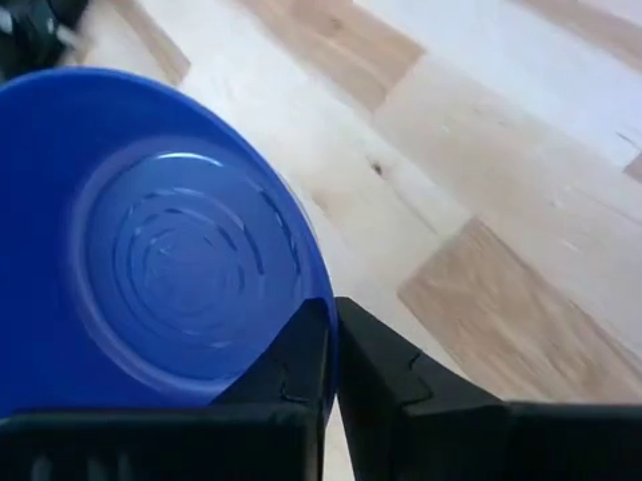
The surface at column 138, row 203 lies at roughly 13.7 centimeters from the camera.
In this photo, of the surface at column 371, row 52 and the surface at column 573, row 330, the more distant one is the surface at column 371, row 52.
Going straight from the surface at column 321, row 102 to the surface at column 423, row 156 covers 7.2 centimeters.
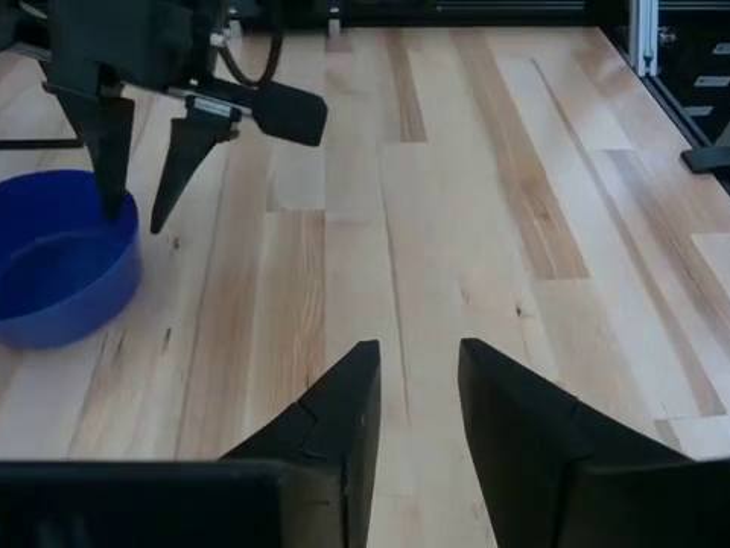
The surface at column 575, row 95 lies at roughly 48.5 centimeters from the camera.
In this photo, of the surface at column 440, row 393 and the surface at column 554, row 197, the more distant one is the surface at column 554, row 197.
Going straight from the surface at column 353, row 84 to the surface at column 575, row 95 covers 22.2 centimeters.
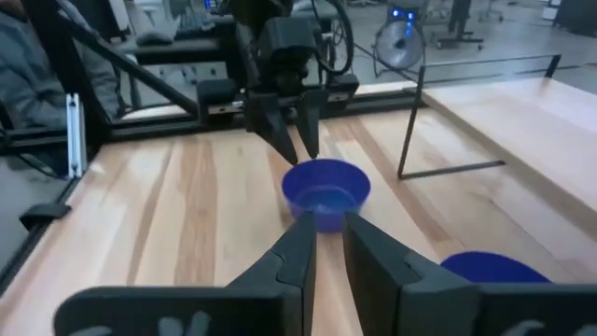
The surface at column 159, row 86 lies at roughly 56.3 centimeters from the camera.
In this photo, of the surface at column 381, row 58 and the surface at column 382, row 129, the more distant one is the surface at column 381, row 58.
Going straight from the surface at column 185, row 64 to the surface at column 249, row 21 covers 82.0 centimeters.
